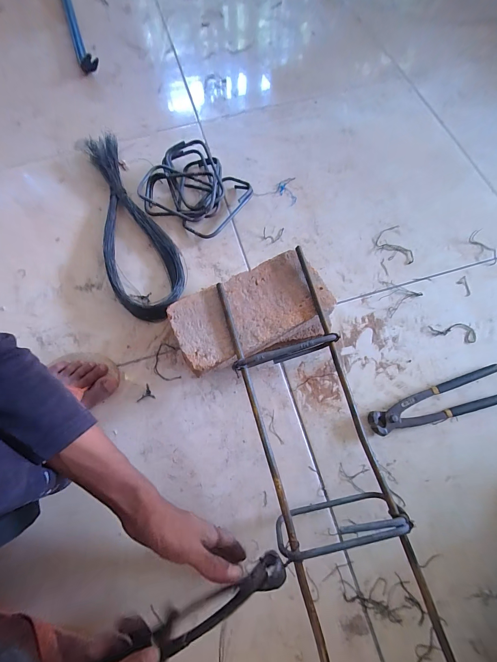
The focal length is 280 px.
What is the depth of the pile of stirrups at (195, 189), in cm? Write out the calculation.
Edge pixels: (153, 166), (223, 229)
Real span ≈ 18.1 cm
Span in pixels = √((223 − 153)² + (229 − 166)²) = 94 px
Distance from the camera = focal length × real span / span in pixels = 280 × 18.1 / 94 = 53.9 cm
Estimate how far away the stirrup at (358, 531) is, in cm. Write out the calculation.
Edge pixels: (277, 545), (405, 513)
Real span ≈ 15.5 cm
Span in pixels = √((405 − 277)² + (545 − 513)²) = 132 px
Distance from the camera = focal length × real span / span in pixels = 280 × 15.5 / 132 = 32.9 cm
